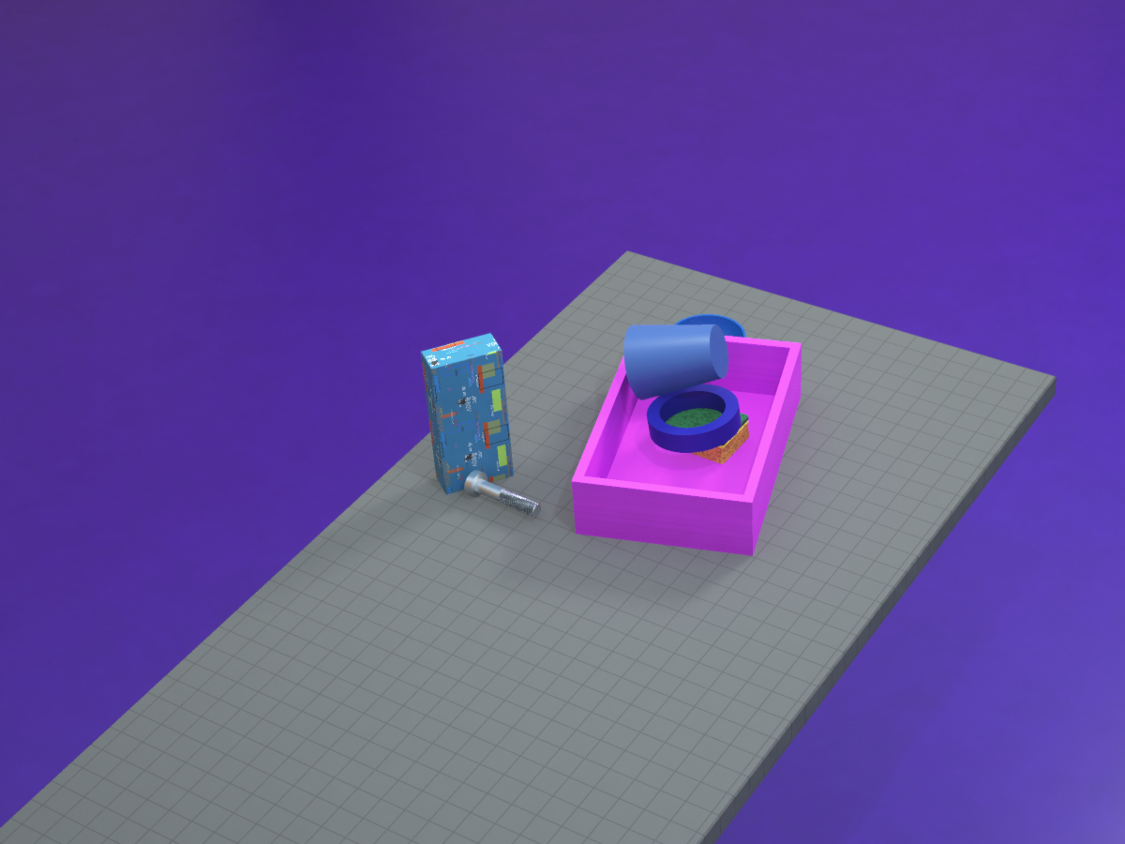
1. How far away from the viewer does the cup located at (x=673, y=357) sit?
a: 2.49 meters
b: 0.31 meters
c: 1.24 meters
d: 0.62 meters
a
2. What is the depth value of the surface at (x=484, y=491)?
a: 2.49 meters
b: 1.48 meters
a
3. What's the 3D distance the box located at (x=468, y=411) to the cup located at (x=673, y=357)?
a: 0.24 meters
b: 0.51 meters
a
